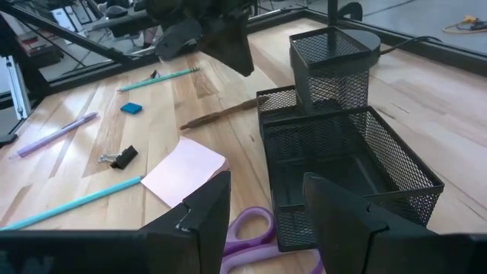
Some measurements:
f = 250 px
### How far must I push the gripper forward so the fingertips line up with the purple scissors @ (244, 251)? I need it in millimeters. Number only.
55

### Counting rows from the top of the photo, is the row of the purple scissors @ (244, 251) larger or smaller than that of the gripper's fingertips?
Larger.

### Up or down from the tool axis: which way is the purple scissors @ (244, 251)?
down

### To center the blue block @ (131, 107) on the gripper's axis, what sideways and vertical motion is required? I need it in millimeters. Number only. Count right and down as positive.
(-217, 48)

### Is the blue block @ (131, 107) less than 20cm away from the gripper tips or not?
No.

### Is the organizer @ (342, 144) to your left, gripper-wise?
No.

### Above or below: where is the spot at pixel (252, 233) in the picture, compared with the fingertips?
Below.

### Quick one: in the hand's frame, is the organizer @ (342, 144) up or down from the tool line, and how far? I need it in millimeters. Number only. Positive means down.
38

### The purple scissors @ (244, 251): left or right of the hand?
left

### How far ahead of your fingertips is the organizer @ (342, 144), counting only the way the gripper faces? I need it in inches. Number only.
5.4

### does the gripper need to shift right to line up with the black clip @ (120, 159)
No.

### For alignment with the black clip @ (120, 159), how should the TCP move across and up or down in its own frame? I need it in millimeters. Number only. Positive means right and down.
(-173, 82)

